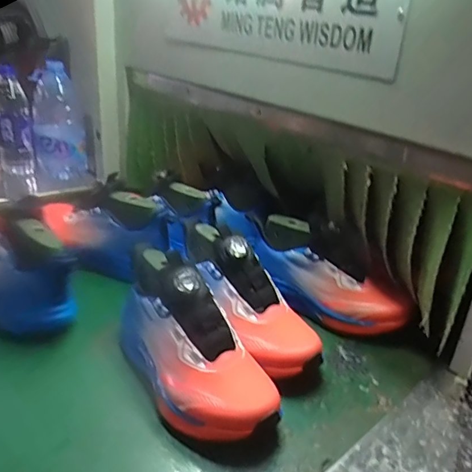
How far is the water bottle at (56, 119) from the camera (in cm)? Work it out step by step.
Edge pixels: (52, 59), (62, 179)
True size across the view ≈ 27.4 cm
Size in pixels = √((62 - 52)² + (179 - 59)²) = 120 px
Focal length ≈ 440 px
Distance = focal length × true size / size in pixels = 440 × 27.4 / 120 = 100.5 cm
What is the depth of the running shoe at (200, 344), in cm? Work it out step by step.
Edge pixels: (133, 251), (256, 431)
True size across the view ≈ 24.6 cm
Size in pixels = √((256 - 133)² + (431 - 251)²) = 218 px
Distance = focal length × true size / size in pixels = 440 × 24.6 / 218 = 49.7 cm
